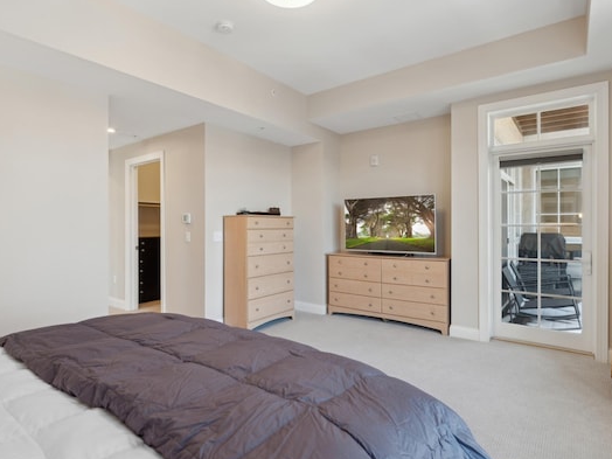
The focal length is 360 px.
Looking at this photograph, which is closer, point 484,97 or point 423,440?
point 423,440

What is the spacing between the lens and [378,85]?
3.90 metres

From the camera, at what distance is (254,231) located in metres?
4.10

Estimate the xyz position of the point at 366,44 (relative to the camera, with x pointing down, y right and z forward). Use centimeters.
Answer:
(-167, 55, 330)

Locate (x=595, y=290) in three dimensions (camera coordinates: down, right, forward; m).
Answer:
(0.54, 2.57, 3.18)

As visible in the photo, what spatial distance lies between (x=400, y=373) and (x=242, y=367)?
194cm

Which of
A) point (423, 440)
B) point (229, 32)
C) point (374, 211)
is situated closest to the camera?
point (423, 440)

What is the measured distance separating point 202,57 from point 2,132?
1611mm

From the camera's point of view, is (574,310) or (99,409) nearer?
(99,409)

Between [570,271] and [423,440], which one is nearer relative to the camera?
[423,440]

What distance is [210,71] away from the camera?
3.33 meters

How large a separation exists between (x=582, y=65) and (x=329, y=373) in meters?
3.34

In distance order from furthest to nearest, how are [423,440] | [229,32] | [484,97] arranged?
[484,97]
[229,32]
[423,440]

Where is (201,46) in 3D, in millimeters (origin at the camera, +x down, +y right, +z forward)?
(-1611, -917, 3229)

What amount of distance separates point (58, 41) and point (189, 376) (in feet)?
7.72

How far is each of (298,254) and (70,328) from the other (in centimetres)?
340

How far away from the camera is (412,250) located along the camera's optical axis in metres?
4.26

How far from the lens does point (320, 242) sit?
192 inches

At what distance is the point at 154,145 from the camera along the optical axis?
15.3 feet

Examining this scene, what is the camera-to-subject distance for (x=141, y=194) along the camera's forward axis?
5708 millimetres

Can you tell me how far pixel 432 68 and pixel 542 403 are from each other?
9.82 ft

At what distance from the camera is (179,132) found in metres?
4.35

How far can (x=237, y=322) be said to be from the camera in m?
4.08
